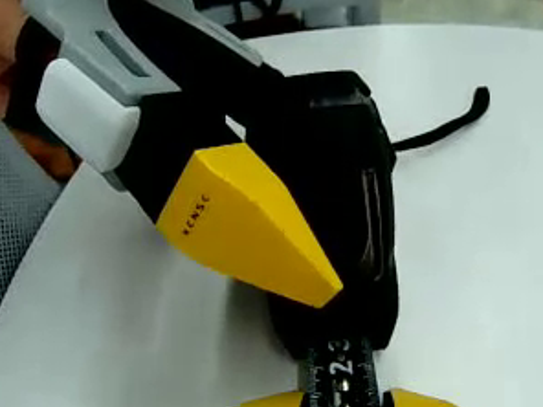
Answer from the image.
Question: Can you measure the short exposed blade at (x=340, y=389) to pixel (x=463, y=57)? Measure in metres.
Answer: approx. 0.333 metres

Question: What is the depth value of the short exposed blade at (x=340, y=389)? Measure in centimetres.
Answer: approx. 11.0 centimetres

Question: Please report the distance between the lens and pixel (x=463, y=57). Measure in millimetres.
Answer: approx. 322 millimetres

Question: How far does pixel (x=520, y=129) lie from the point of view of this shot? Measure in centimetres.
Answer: approx. 22.5 centimetres

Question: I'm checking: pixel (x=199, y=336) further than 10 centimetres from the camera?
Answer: yes

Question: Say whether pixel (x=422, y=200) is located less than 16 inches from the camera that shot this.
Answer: yes

